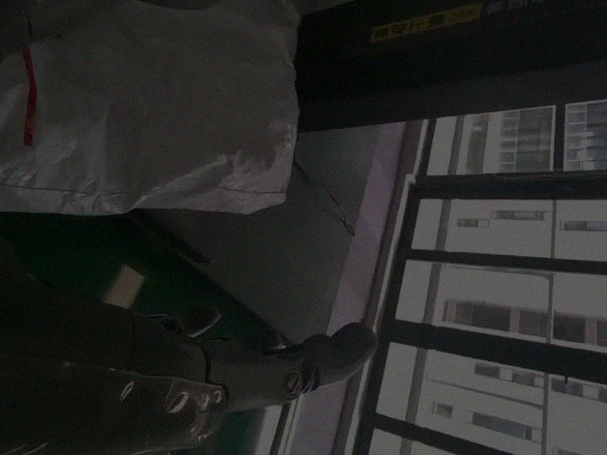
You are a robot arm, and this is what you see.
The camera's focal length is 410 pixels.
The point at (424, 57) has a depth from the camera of 36.2 cm.
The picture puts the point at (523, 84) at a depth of 32.8 cm.
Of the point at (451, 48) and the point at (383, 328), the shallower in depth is the point at (451, 48).
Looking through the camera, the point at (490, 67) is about 33.1 cm away.
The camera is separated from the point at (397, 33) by 38.7 cm.
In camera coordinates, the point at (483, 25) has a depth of 34.8 cm.
